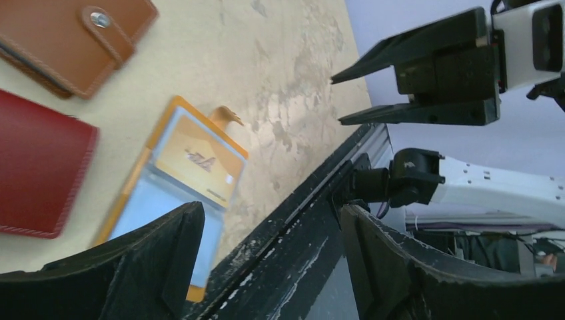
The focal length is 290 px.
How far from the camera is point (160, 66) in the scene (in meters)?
0.256

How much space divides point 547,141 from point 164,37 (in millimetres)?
753

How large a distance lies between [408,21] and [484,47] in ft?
1.688

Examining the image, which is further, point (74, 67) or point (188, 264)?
point (74, 67)

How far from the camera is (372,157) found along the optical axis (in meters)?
0.660

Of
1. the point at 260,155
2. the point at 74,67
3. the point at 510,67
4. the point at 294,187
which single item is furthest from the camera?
the point at 294,187

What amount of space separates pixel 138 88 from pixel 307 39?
32.8 centimetres

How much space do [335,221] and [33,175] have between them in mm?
399

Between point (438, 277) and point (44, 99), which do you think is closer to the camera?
point (438, 277)

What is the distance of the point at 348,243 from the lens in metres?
0.133

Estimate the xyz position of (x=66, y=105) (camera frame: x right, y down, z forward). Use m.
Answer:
(-0.150, -0.038, 0.194)

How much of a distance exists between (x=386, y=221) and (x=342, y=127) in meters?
0.270

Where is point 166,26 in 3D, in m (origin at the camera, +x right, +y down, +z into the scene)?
(-0.111, -0.125, 0.265)

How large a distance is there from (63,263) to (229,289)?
9.39 inches

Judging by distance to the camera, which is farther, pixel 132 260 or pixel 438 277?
pixel 132 260

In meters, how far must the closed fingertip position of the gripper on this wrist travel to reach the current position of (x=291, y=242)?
0.246

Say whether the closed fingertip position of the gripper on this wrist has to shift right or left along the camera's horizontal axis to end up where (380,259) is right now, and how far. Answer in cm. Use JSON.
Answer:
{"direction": "right", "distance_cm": 3.7}

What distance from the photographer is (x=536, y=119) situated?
599 millimetres

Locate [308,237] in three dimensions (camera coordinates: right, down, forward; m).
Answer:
(0.032, 0.109, 0.412)

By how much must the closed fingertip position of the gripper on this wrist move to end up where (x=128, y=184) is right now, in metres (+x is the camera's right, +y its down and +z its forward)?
(-0.114, -0.007, 0.072)

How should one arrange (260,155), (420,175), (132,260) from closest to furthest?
1. (132,260)
2. (260,155)
3. (420,175)

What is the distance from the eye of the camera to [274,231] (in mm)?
359

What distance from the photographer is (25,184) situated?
0.512 ft

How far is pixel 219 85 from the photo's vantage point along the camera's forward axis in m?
0.311

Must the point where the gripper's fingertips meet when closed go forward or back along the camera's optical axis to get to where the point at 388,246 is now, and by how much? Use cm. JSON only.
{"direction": "back", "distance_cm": 6.1}

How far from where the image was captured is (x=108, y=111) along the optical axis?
0.216 m

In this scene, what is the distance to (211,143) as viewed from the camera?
0.907 ft
